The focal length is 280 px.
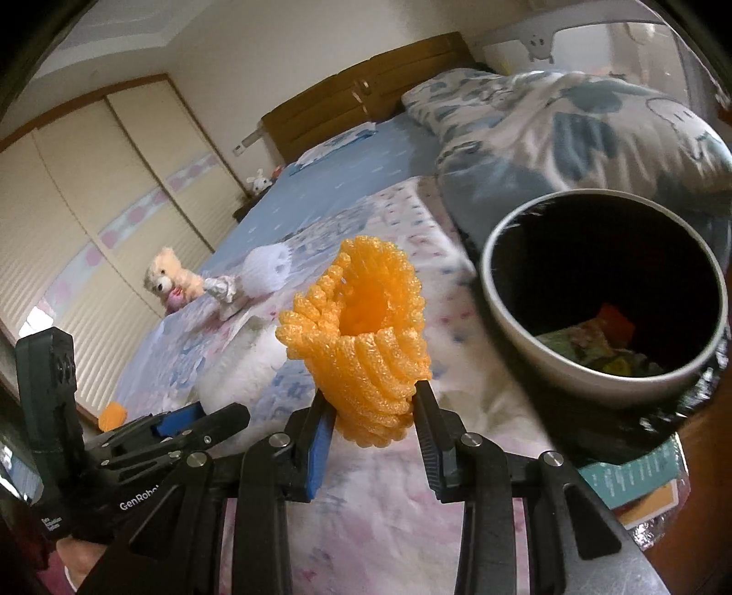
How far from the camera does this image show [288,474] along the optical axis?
0.066m

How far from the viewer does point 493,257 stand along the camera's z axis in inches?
7.82

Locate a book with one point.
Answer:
(641,481)

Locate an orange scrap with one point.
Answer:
(112, 414)

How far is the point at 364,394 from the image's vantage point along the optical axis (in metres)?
0.092

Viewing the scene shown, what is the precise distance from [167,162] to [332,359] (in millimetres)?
2498

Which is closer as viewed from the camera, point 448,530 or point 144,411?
point 448,530

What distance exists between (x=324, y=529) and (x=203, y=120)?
3.042 metres

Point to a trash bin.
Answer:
(517, 321)

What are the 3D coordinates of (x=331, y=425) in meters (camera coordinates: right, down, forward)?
(-0.015, 0.041, 0.099)

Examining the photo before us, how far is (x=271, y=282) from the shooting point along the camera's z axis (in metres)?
0.360

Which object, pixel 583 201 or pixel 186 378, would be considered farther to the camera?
pixel 186 378

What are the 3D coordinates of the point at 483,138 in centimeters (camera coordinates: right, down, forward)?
(17.0, -26.9, 34.8)

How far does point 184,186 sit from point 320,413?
244.9 centimetres

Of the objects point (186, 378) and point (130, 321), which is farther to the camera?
point (130, 321)

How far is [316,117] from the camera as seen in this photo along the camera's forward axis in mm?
1851

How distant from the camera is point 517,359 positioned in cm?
14.8

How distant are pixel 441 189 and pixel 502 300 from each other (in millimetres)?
250

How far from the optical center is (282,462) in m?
0.069

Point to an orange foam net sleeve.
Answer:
(366, 339)

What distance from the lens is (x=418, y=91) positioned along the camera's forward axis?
147.5 cm
